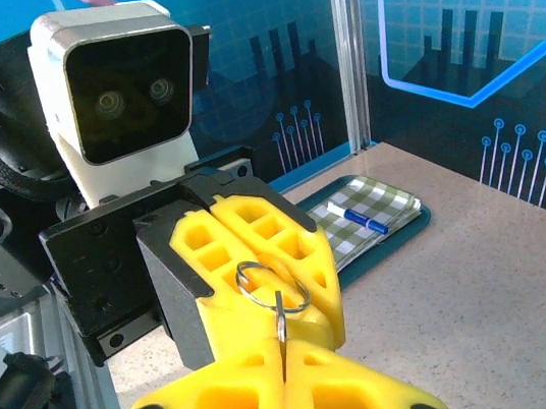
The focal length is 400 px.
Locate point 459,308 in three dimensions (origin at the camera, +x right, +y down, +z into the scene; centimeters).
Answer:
(25.3, 14.2, 53.1)

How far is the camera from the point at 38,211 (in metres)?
0.232

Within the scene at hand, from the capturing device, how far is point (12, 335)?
68.2 centimetres

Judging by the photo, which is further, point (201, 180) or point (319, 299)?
point (201, 180)

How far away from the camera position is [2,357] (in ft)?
1.385

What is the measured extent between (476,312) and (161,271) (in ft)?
1.686

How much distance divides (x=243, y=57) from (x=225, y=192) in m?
0.670

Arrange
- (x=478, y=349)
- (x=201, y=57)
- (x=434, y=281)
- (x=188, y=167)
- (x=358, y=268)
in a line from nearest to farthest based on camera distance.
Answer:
(x=201, y=57) < (x=188, y=167) < (x=478, y=349) < (x=434, y=281) < (x=358, y=268)

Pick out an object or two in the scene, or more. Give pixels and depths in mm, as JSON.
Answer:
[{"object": "blue pen", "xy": [365, 220], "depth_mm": 689}]

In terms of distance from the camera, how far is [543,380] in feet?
1.425

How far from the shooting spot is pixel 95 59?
0.372 ft

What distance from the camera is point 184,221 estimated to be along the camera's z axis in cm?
13.9

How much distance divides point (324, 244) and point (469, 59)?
652 mm

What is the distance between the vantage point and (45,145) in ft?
0.621

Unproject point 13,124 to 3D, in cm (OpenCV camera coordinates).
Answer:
(-11.7, -3.6, 18.1)

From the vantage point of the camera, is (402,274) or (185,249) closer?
(185,249)

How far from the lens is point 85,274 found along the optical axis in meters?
0.143

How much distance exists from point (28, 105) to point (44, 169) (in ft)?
0.100
